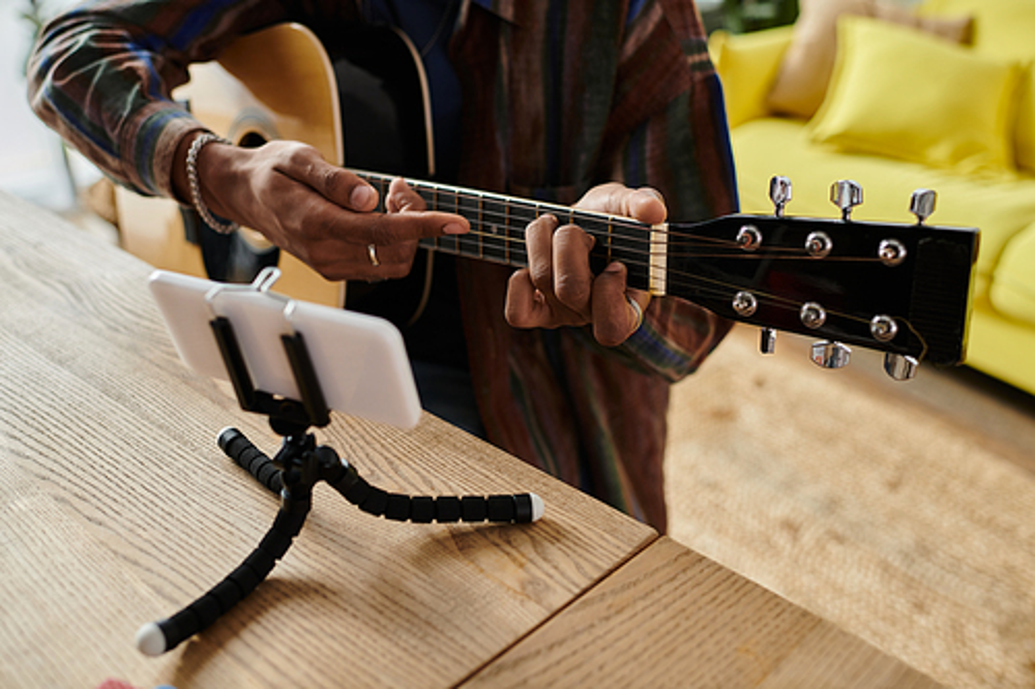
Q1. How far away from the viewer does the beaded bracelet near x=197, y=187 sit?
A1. ~0.913 metres

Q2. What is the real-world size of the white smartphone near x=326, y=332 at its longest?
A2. ~0.148 metres

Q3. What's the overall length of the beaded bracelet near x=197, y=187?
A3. ~0.082 metres

